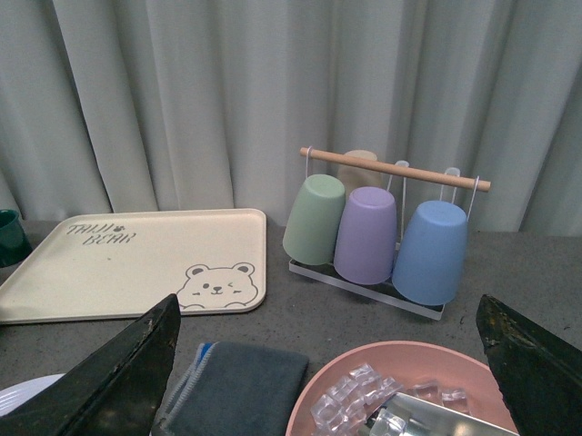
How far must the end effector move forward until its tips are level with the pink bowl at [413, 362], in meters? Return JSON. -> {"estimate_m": 0.139}
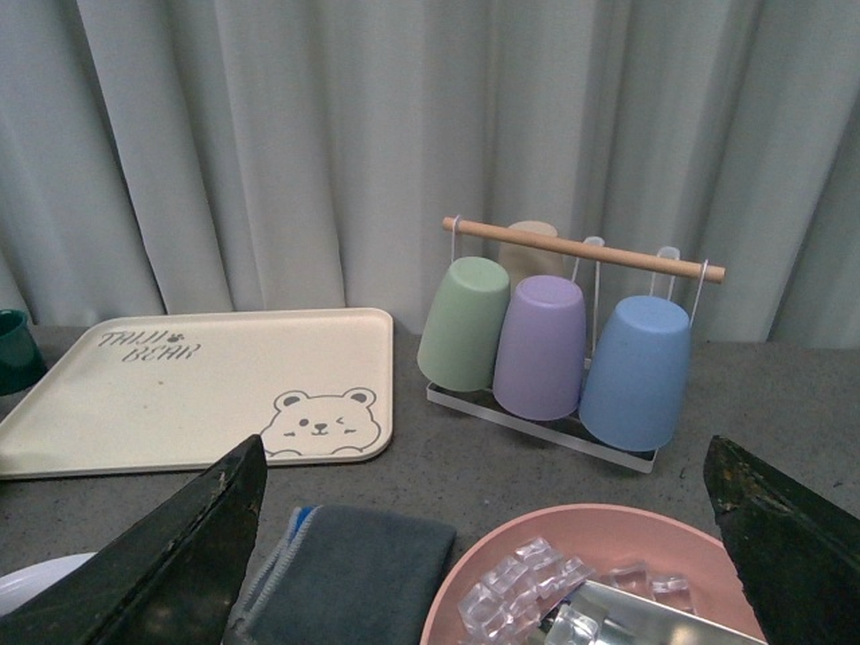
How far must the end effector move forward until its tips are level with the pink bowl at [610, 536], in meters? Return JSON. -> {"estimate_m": 0.138}
